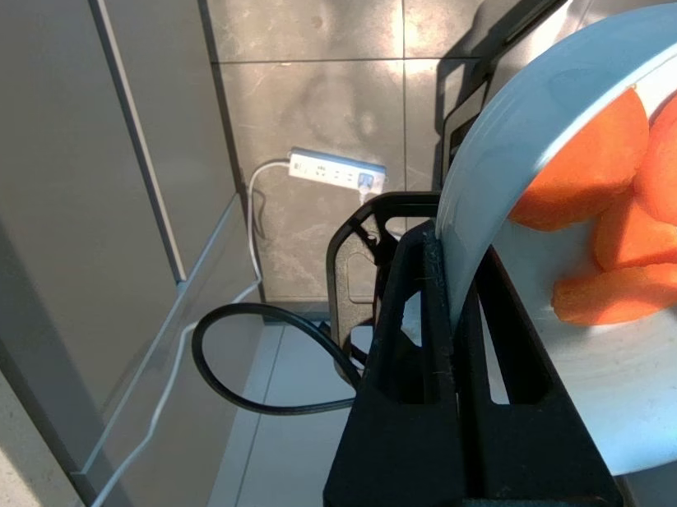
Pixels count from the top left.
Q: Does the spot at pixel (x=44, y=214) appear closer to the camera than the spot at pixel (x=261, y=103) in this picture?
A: yes
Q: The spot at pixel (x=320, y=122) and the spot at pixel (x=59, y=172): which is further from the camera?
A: the spot at pixel (x=320, y=122)
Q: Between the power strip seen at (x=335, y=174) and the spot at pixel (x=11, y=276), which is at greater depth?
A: the power strip seen at (x=335, y=174)
